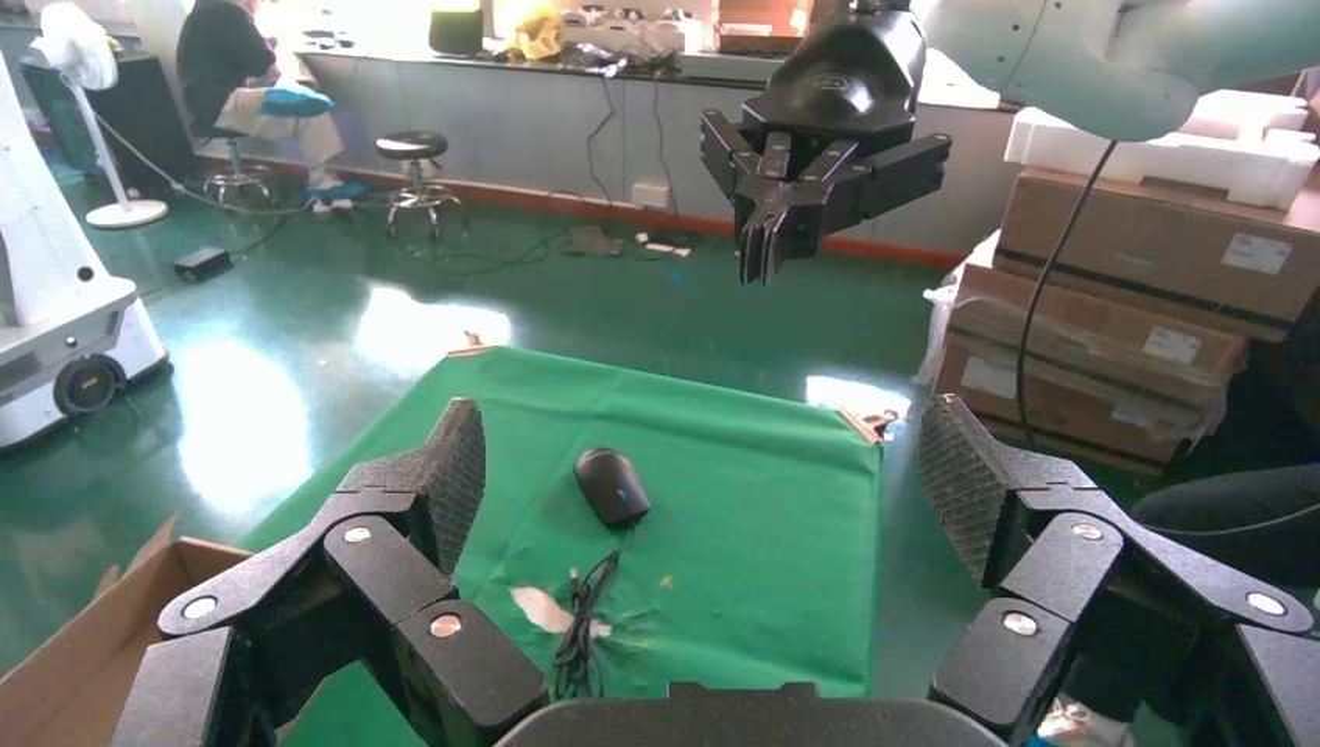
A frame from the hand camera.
the mouse located at (610, 484) real width (m) ... 0.057
the mouse located at (610, 484) end-to-end length (m) ... 0.091
the mouse located at (610, 484) depth (from camera) (m) ... 0.666
